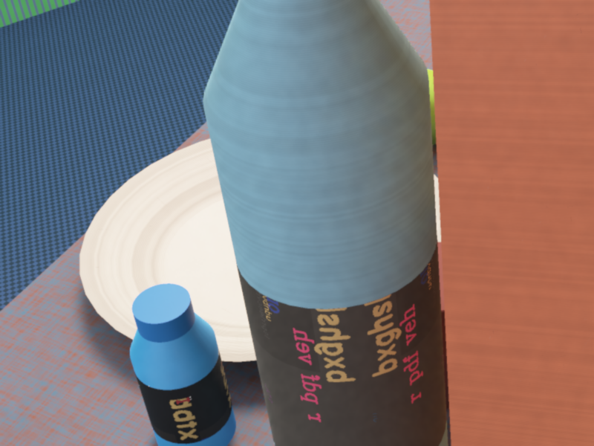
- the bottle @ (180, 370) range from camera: 513mm.
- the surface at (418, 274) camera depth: 417mm.
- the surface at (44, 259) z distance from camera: 2129mm.
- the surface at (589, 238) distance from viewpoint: 297mm.
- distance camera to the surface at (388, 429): 455mm.
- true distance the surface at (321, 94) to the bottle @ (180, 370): 208mm.
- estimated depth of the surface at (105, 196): 2286mm.
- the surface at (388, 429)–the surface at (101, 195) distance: 1906mm.
